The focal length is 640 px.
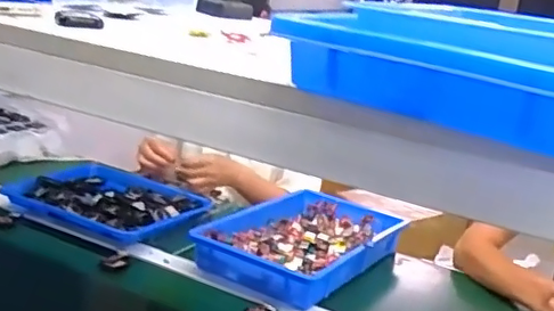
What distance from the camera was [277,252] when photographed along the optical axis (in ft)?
3.435

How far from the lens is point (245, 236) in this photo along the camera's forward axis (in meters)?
1.090

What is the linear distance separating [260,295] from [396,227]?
0.310m

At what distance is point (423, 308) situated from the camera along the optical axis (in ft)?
3.451

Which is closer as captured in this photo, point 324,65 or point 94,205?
point 324,65

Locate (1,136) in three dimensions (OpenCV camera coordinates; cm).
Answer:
(-56.9, -3.7, 139.1)

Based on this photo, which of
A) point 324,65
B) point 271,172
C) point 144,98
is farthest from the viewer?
point 271,172

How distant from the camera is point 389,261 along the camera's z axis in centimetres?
115.8

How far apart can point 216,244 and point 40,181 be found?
401 mm

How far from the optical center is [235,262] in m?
1.002

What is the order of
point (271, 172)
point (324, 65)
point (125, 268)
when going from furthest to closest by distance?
1. point (271, 172)
2. point (125, 268)
3. point (324, 65)

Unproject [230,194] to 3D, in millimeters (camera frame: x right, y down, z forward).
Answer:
(-93, 81, 1322)

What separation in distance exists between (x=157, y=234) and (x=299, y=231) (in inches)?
9.50

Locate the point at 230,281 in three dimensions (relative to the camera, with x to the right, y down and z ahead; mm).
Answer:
(-71, 199, 1002)

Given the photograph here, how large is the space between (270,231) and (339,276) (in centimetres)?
18.6

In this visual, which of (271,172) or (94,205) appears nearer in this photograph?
(94,205)

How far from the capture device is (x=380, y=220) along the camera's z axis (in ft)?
3.922

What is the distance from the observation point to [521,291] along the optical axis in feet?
3.184

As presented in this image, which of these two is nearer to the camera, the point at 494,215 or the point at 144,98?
the point at 494,215

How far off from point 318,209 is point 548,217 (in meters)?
0.804

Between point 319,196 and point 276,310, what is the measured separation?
15.03 inches

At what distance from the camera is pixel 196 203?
4.102 ft

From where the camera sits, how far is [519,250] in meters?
1.733
